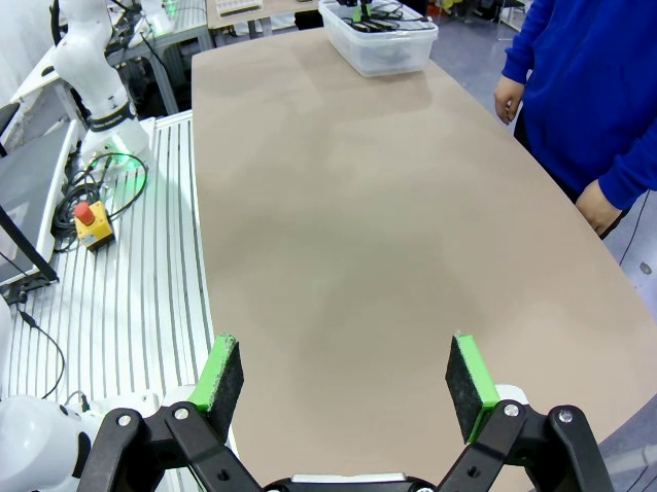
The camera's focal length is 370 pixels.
Pixel (228,259) is how far from the camera, in centimetres? Just the number.
50.2

Give the depth of pixel (107,32) relative to the camera. Give it in centimetres. Just the number.
66.4

From where the camera sits, does pixel (18,180) lie nearer than pixel (68,55)? Yes or no?
no

Between pixel (335,344) and pixel (179,256), which is further from where the shot was taken?
pixel (179,256)

Quick one: depth of pixel (481,151), in centimetres? Just the number.
62.0

How far is pixel (228,259) to pixel (18,180), in centimetres? Just the number.
88.3

